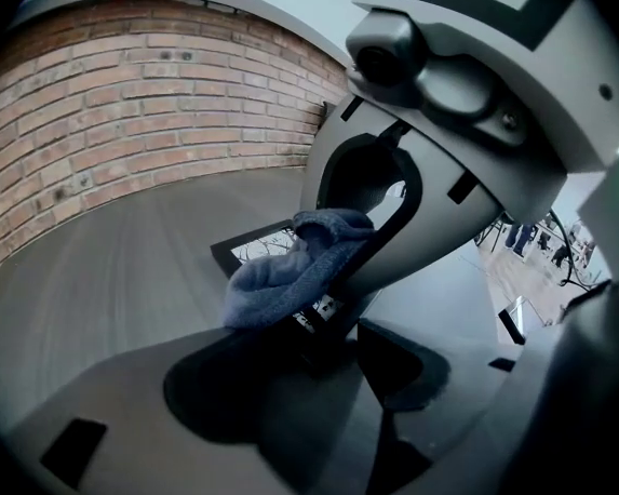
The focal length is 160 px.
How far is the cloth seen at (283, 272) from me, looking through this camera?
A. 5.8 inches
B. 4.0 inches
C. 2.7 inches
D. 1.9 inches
B.
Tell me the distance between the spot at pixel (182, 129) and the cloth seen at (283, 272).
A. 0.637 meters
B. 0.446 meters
A.
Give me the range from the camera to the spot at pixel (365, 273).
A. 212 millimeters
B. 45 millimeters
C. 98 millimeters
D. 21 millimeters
C.
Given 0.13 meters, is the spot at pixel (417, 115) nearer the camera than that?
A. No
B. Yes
B.
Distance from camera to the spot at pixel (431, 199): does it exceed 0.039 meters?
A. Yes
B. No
A.
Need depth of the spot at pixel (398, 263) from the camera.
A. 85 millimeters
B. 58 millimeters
A.
